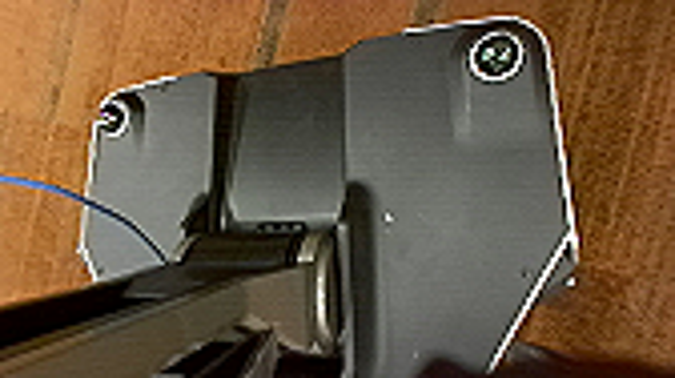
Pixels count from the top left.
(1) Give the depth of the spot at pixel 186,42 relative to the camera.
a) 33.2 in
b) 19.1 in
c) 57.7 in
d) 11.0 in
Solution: a
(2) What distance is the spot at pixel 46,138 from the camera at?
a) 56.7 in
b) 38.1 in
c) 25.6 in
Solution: b
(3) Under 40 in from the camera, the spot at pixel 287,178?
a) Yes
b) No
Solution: a
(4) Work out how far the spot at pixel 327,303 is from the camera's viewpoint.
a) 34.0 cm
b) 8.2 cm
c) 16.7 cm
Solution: a
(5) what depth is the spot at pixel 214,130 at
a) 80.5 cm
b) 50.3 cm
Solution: b
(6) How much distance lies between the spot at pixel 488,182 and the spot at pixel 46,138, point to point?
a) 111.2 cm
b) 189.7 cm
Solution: a
